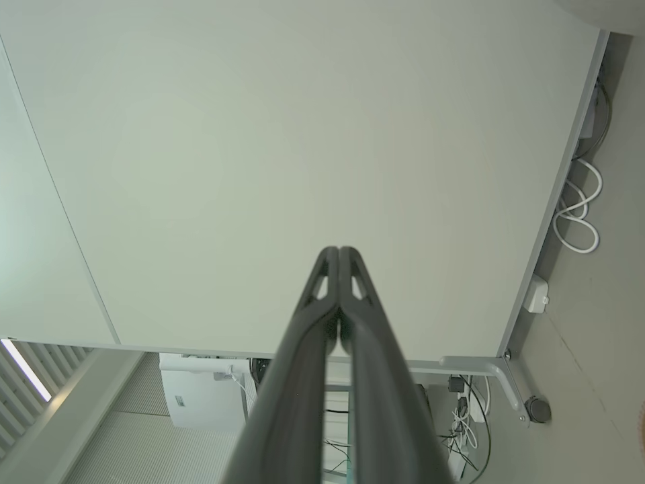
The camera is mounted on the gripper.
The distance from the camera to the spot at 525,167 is 66.4 centimeters.
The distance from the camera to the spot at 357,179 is 71.5 centimeters.
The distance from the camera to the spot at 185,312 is 95.7 centimeters.
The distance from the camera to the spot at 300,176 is 72.2 centimeters.
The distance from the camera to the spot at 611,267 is 60.6 centimeters.
